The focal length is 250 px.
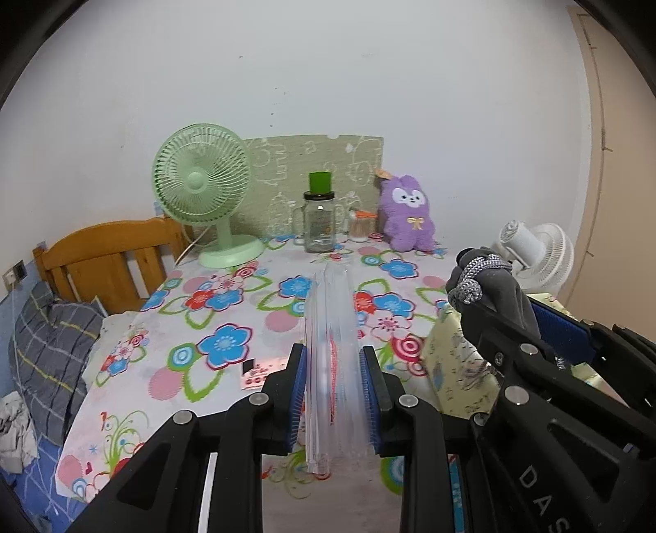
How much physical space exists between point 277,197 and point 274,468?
63.4 centimetres

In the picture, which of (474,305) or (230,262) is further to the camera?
(230,262)

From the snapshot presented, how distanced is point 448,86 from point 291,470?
2.993 feet

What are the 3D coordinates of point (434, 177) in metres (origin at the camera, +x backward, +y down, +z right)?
(-0.660, -0.327, 0.310)

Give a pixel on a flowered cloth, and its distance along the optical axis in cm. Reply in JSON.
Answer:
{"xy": [229, 311], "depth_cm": 40.0}

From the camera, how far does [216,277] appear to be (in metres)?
0.50

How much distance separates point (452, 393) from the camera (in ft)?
0.69

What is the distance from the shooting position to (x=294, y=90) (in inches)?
19.89

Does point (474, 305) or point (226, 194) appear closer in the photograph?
point (474, 305)

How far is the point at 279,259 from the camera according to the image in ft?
1.88

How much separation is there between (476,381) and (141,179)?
88.6 cm

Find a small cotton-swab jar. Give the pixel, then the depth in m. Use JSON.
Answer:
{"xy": [361, 225], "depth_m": 0.633}

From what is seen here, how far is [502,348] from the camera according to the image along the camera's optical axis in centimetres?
7.5

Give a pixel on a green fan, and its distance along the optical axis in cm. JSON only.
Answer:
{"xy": [204, 192], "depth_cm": 41.4}

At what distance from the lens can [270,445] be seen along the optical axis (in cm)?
6.4

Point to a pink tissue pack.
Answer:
(262, 370)

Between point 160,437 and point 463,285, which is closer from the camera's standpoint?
point 160,437

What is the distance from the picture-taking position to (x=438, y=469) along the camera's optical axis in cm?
4.5

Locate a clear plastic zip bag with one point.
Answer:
[332,328]

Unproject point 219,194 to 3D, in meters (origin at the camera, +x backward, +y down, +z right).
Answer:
(-0.431, -0.179, -0.215)

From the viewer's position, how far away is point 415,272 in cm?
51.1

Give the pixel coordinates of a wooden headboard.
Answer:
(105, 258)

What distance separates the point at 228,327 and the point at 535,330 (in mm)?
377
